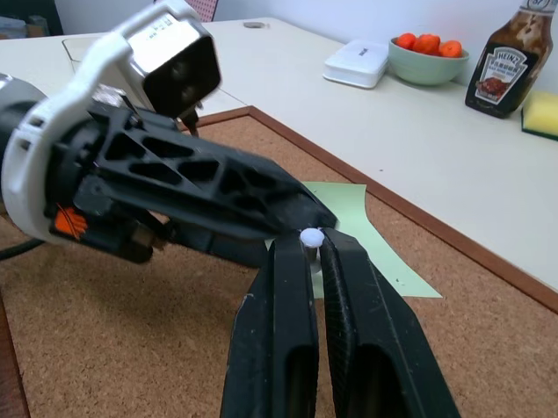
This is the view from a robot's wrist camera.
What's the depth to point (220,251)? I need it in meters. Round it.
0.16
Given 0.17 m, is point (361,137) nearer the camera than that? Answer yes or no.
no
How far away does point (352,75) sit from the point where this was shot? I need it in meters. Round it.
0.52
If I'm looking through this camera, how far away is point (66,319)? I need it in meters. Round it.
0.18
